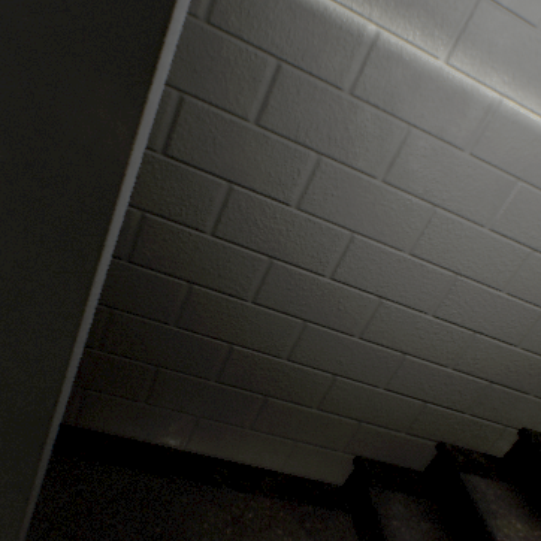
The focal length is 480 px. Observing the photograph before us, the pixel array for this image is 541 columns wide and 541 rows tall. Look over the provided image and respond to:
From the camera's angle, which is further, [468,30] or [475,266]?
[475,266]

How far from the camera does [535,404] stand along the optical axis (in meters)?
1.87

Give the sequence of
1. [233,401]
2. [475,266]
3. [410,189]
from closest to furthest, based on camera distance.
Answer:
1. [410,189]
2. [475,266]
3. [233,401]

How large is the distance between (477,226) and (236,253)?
2.49ft

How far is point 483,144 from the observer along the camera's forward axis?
1411 mm

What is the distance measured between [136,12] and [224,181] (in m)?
0.93

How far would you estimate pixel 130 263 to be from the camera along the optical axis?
1.43m

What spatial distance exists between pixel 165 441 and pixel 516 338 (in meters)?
1.34

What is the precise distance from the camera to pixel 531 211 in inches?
59.7

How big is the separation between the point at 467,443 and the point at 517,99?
1.31 metres

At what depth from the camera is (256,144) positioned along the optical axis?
52.6 inches

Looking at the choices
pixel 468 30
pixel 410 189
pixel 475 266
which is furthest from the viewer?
pixel 475 266

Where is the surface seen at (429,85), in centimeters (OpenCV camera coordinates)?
(43, -49, 133)

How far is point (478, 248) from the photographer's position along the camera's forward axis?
1550 mm

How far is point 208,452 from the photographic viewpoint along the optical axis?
5.83 feet

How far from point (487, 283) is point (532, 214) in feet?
0.83

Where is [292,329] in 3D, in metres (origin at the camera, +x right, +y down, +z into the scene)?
(0.07, 0.20, 1.59)

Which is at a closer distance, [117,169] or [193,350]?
[117,169]

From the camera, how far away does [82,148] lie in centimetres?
47

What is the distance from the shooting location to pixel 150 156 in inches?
51.8

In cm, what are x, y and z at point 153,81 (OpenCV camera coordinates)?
(-11, -17, 45)

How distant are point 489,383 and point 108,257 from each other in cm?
167

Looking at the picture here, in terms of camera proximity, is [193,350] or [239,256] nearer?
[239,256]
